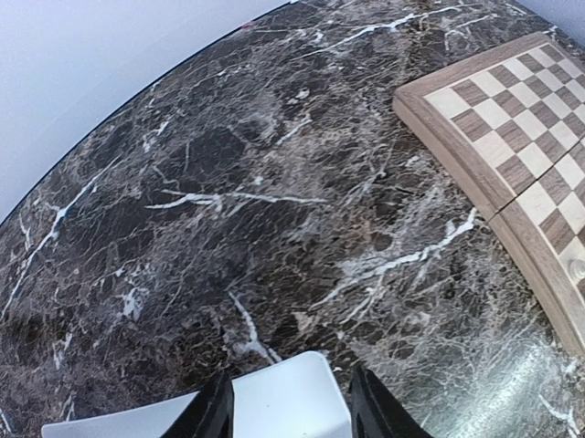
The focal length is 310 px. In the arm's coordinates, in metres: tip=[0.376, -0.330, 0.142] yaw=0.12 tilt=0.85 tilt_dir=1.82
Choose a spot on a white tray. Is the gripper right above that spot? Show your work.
White tray: at (291, 399)
Spot straight below the gripper: (316, 368)
Error right in the image ≈ -0.019 m
Error up in the image ≈ -0.023 m
Image right, in the arm's axes = (cos(yaw), sin(yaw)) = (cos(0.12), sin(0.12)) = (0.993, 0.120)
Image up, in the arm's axes = (-sin(yaw), cos(yaw)) = (-0.120, 0.993)
Move = error right * image right + error up * image up = -0.019 * (0.993, 0.120) + (-0.023) * (-0.120, 0.993) = (-0.016, -0.025) m
New position = tip + move = (0.376, -0.330) + (-0.016, -0.025) = (0.360, -0.355) m
Distance to move = sqrt((-0.016)^2 + (-0.025)^2) = 0.030 m
Lined up (within 0.02 m)? 0.030 >= 0.02, so no
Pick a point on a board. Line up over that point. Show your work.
Board: at (498, 114)
Spot straight below the gripper: (316, 368)
Error right in the image ≈ 0.184 m
Error up in the image ≈ 0.195 m
Image right, in the arm's axes = (cos(yaw), sin(yaw)) = (cos(0.12), sin(0.12)) = (0.993, 0.120)
Image up, in the arm's axes = (-sin(yaw), cos(yaw)) = (-0.120, 0.993)
Move = error right * image right + error up * image up = 0.184 * (0.993, 0.120) + 0.195 * (-0.120, 0.993) = (0.159, 0.216) m
New position = tip + move = (0.376, -0.330) + (0.159, 0.216) = (0.535, -0.114) m
Distance to move = sqrt(0.159^2 + 0.216^2) = 0.268 m
Lined up to begin with (within 0.02 m)? 0.268 >= 0.02, so no
